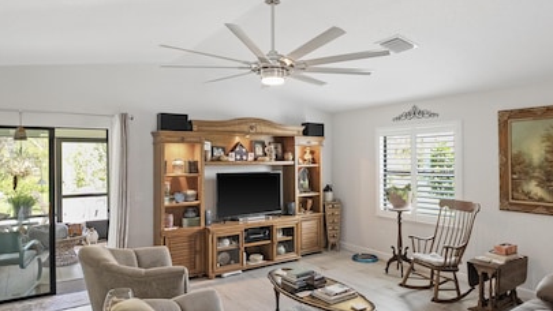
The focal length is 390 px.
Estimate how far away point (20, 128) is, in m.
4.414
